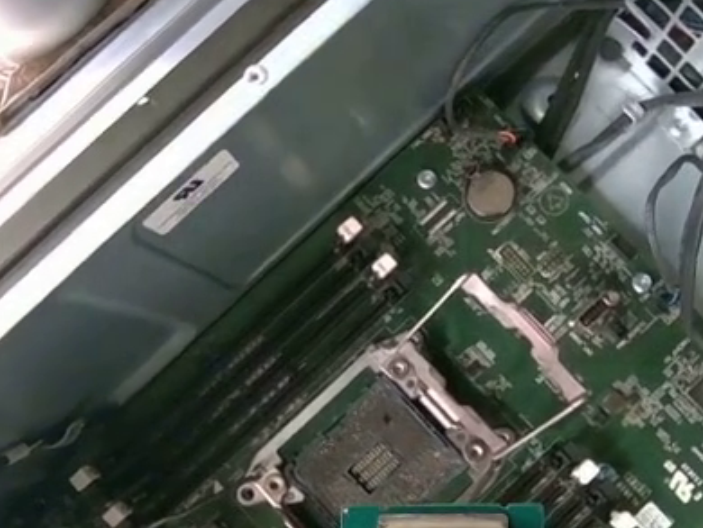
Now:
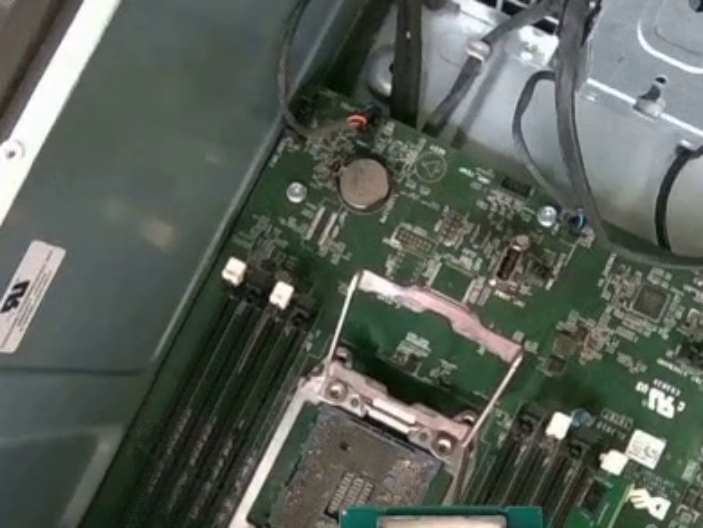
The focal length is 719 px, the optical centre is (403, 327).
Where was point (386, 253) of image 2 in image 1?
[486, 262]
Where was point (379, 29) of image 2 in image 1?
[549, 60]
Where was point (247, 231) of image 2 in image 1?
[370, 197]
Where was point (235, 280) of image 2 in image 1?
[347, 237]
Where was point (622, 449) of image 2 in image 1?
[633, 514]
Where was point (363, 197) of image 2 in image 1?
[485, 205]
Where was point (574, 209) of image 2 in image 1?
[671, 287]
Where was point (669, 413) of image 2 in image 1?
[685, 498]
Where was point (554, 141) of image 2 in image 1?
[678, 220]
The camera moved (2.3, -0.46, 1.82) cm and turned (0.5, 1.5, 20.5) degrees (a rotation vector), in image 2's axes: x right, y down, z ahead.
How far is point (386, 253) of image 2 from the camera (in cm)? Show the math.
Same point in image 1: (486, 262)
Lens distortion: small
Without the rotation = (486, 262) rotated by (-0.5, -1.5, -20.5) degrees = (441, 247)
Shift in x = 441 - 386 = 55 px
Pixels from centre = 441 - 403 = 38 px
Depth = (focal length * move right - pixels from centre * move ahead) / shift = (719 * 2.3 - 38 * 1.82) / 55 = (1653.7 - 69.16) / 55 = 1584.54 / 55 = 28.8 cm
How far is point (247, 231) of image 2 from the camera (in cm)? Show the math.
Same point in image 1: (370, 197)
Lens distortion: small
Without the rotation = (370, 197) rotated by (-0.5, -1.5, -20.5) degrees = (309, 226)
Shift in x = 309 - 247 = 62 px
Pixels from centre = 309 - 403 = -94 px
Depth = (focal length * move right - pixels from centre * move ahead) / shift = (719 * 2.3 - (-94) * 1.82) / 62 = (1653.7 - (-171.08)) / 62 = 1824.78 / 62 = 29.4 cm
